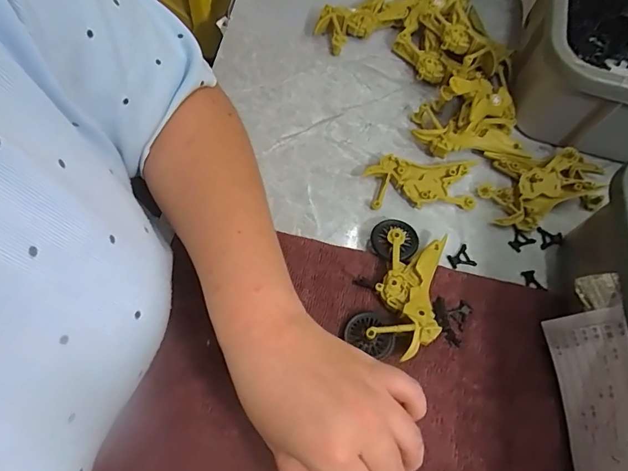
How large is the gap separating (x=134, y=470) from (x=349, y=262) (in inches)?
8.33

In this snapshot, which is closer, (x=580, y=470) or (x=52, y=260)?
(x=52, y=260)

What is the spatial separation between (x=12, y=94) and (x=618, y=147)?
46.9 centimetres

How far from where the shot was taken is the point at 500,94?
42.2 cm

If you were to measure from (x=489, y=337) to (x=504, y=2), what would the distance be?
0.417 meters

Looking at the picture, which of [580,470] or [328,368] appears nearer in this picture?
[328,368]

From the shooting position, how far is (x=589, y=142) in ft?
1.352

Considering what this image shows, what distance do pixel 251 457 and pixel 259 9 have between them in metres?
0.450

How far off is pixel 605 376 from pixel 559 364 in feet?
0.124

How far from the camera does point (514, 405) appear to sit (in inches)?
12.74

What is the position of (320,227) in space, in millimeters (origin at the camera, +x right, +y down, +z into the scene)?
(5, -7, 377)

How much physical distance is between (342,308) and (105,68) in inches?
9.06

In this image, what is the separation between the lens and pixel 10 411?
0.641ft

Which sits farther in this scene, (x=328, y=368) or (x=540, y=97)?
(x=540, y=97)

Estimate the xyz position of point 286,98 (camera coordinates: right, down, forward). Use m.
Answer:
(-0.028, -0.136, 0.432)

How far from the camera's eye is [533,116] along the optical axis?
1.426ft

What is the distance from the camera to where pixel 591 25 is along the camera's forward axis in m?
0.514

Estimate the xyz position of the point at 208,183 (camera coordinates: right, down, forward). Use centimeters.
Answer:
(-7.0, -3.4, 28.7)

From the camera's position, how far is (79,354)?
0.221 m

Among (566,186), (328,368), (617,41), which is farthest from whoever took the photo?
(617,41)

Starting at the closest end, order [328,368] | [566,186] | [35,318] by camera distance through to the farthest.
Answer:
1. [35,318]
2. [328,368]
3. [566,186]

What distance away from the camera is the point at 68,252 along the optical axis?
0.689 ft

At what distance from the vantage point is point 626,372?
0.272 meters
